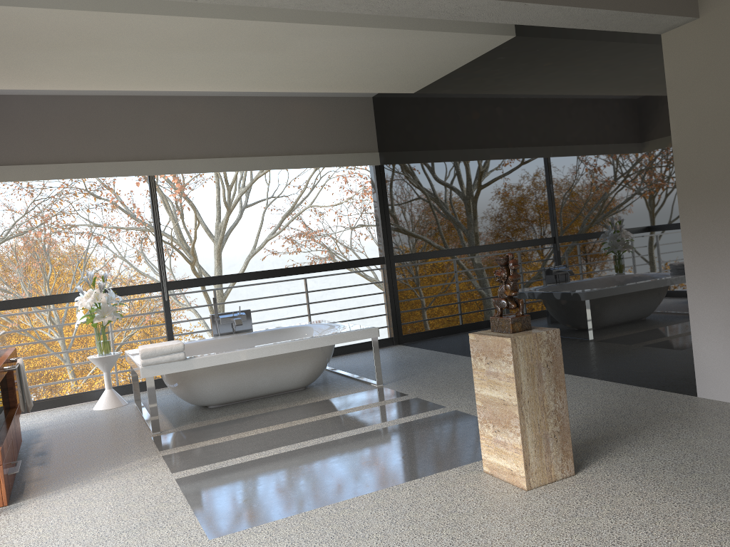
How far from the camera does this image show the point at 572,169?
479 centimetres

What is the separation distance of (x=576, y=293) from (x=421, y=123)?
266 cm

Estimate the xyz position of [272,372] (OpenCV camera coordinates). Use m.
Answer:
(-0.77, 0.88, 5.29)

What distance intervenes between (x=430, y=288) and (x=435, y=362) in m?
0.95

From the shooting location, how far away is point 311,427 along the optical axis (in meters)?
4.33

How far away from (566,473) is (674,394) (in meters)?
1.62

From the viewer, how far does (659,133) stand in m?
4.07

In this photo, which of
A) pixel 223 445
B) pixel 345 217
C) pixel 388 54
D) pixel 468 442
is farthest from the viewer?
pixel 345 217

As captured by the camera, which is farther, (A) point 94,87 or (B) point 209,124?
(B) point 209,124

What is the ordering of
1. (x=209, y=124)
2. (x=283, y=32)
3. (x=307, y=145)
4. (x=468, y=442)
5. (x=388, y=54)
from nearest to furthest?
(x=468, y=442) < (x=283, y=32) < (x=388, y=54) < (x=209, y=124) < (x=307, y=145)

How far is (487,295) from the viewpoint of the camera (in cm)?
593

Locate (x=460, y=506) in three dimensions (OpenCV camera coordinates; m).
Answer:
(0.42, 1.05, 2.76)

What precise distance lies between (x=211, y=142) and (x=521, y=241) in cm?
344

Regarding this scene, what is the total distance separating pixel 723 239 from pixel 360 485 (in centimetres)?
257

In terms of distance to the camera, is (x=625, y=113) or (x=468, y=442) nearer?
(x=468, y=442)

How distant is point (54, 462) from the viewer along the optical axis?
4.18m

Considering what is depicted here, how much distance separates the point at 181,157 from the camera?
21.7 feet

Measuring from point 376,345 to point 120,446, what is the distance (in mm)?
2142

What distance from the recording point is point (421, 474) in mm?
3202

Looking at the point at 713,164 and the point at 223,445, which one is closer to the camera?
the point at 713,164

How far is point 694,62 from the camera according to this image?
380 centimetres

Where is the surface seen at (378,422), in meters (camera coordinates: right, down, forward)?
(0.09, 1.05, 4.27)

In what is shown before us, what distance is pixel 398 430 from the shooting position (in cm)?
403
